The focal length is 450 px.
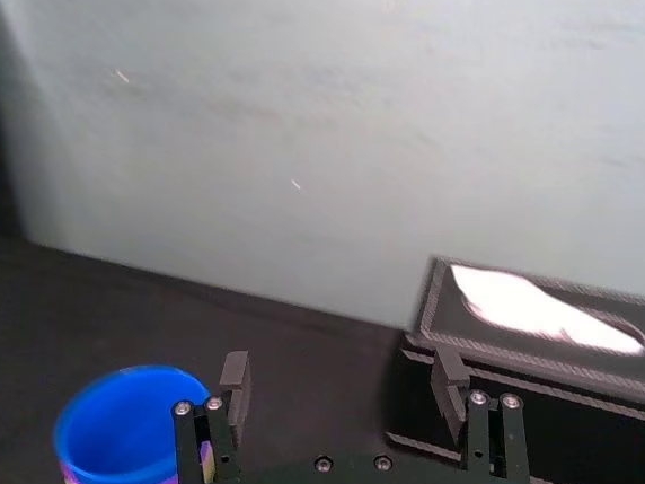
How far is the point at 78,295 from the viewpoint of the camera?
1.512 ft

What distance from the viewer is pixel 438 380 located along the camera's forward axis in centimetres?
17.4

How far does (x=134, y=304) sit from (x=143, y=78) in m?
0.435

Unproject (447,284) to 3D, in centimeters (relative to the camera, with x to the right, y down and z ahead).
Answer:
(9.4, 3.2, 33.5)

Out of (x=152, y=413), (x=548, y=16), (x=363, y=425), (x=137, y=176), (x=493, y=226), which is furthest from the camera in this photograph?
(x=137, y=176)

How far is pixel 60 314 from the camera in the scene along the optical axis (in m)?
0.428

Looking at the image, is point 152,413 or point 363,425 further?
point 363,425

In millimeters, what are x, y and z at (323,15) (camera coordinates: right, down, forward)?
(1, -300, 594)

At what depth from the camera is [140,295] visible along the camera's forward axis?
467 millimetres

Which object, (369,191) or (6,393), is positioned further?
(369,191)

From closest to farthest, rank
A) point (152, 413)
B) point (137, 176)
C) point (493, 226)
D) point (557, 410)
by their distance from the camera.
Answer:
point (152, 413)
point (557, 410)
point (493, 226)
point (137, 176)

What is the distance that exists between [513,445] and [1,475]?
0.307 meters

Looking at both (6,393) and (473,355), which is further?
(6,393)

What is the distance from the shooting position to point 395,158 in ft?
2.081

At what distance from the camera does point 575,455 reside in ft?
0.856

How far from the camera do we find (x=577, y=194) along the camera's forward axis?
1.889ft

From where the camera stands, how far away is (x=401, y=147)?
625 mm

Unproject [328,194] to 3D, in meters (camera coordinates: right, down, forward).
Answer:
(0.009, -0.073, 0.688)

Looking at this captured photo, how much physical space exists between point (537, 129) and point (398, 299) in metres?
0.316

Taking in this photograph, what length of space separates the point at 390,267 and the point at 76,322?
0.447 m

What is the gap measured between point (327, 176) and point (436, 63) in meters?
0.216

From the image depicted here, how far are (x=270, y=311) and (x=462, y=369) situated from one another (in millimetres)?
305

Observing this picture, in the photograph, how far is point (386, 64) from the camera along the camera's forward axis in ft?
1.942
